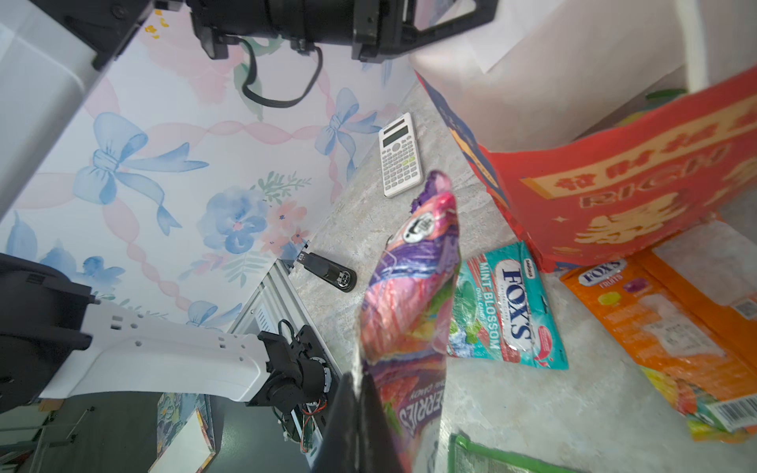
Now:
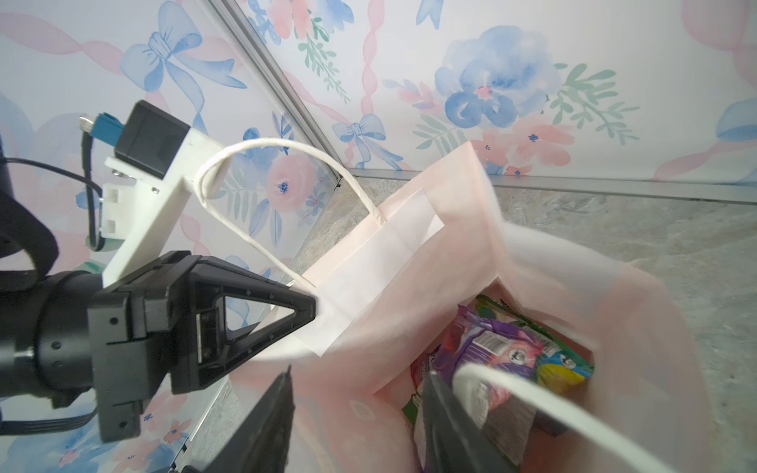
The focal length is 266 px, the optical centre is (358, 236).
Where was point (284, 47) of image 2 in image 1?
out of view
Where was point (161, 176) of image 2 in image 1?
moved
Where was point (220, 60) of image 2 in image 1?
out of view
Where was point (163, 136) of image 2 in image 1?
moved
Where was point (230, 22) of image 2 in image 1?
out of view
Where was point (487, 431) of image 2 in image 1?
on the gripper
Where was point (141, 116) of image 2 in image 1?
moved
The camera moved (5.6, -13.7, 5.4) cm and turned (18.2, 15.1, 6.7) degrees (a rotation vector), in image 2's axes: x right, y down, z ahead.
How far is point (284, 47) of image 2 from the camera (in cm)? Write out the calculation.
Match in image 1: out of view, so can't triangulate
Depth by eye ≈ 49.3 cm
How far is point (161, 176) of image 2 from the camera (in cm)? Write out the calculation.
Match in image 1: it moved, so can't triangulate
Depth by eye ≈ 13.9 cm
